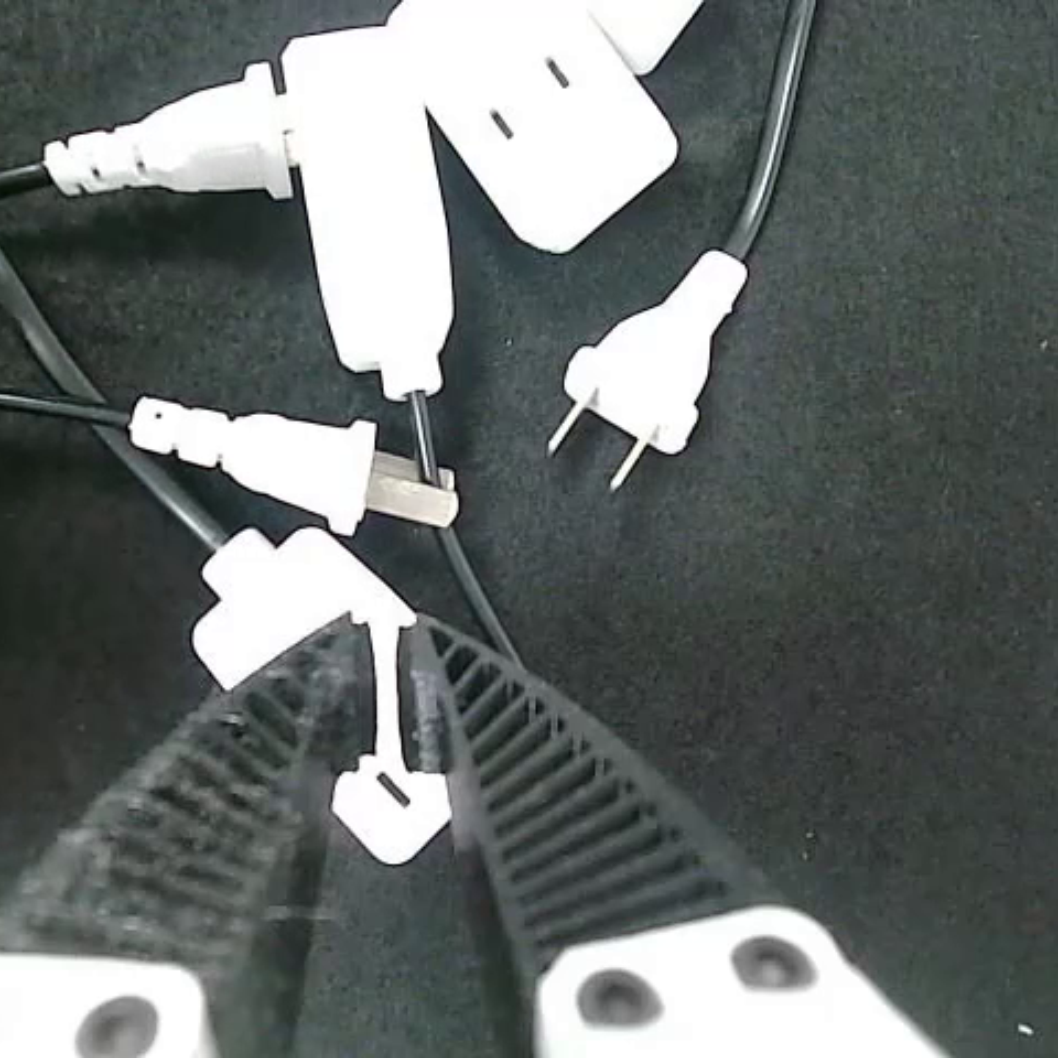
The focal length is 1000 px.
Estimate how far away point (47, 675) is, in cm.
16.8
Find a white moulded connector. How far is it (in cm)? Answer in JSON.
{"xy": [375, 805], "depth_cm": 15.1}
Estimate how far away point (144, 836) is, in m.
0.09
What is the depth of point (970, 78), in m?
0.20
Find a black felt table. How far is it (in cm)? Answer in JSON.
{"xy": [966, 554], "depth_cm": 19.1}
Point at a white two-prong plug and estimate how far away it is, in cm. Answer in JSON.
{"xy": [646, 382], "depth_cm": 17.4}
